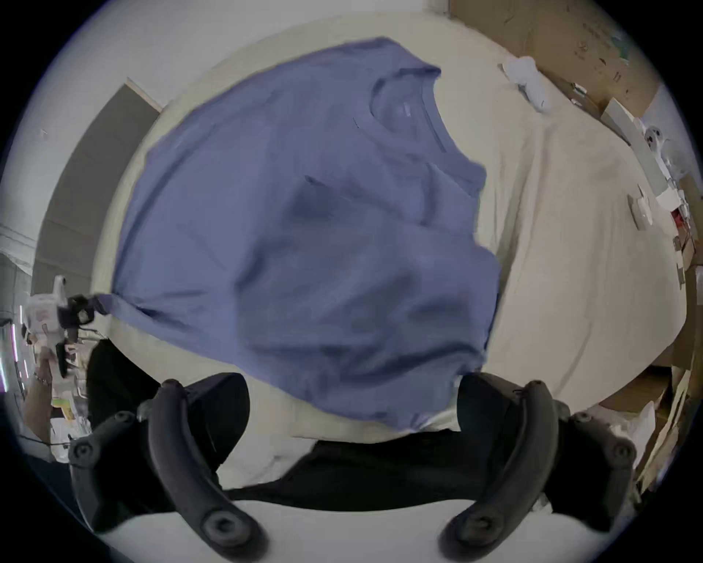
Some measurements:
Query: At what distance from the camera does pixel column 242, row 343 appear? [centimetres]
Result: 17.0
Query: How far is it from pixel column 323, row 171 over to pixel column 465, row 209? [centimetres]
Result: 12.7
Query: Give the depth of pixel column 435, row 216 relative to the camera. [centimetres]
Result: 15.0
